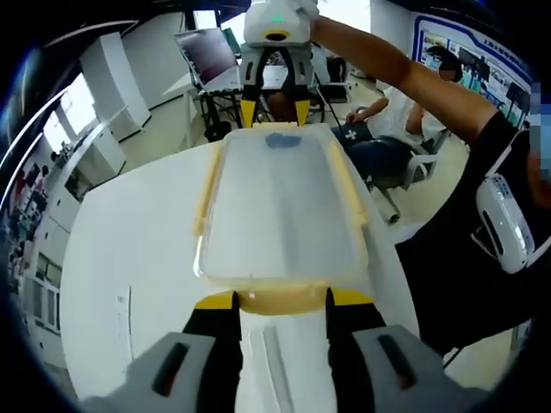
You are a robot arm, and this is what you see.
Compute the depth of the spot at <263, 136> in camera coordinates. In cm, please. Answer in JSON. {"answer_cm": 23.2}
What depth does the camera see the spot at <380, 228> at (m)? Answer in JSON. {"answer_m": 0.312}
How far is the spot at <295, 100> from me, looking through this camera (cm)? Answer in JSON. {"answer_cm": 20.8}
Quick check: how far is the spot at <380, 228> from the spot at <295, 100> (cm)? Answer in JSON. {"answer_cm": 27.1}
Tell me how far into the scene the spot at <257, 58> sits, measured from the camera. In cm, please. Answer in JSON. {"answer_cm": 17.7}
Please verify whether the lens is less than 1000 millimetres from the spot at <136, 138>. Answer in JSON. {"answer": false}
